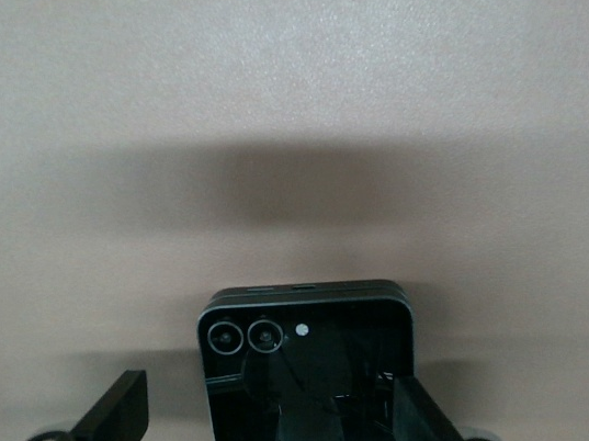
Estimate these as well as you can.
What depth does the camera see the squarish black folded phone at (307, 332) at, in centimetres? The depth is 14 centimetres.
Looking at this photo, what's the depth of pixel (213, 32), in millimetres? Depth: 130 millimetres.
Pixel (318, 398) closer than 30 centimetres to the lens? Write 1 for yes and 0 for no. 1
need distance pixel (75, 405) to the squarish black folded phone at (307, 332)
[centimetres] My estimate is 10 centimetres.
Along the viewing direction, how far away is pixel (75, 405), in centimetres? Pixel (75, 405) sits about 17 centimetres away.
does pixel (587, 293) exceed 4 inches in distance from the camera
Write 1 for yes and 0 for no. 1
